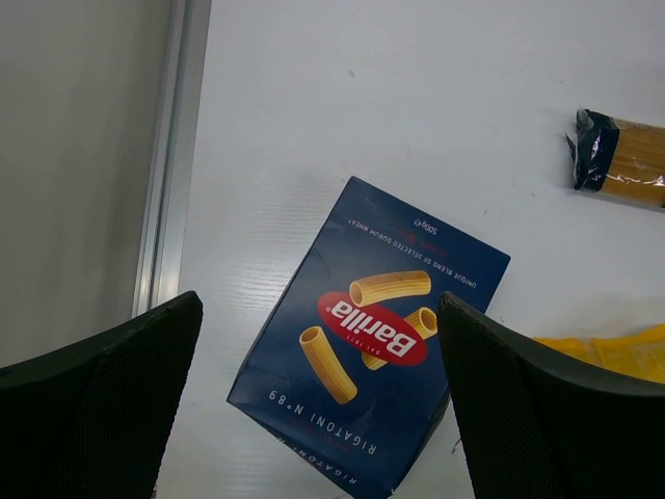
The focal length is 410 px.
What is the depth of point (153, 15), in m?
0.430
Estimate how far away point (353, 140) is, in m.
0.401
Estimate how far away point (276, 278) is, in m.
0.378
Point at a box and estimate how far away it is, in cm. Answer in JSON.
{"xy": [343, 376], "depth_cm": 29.4}
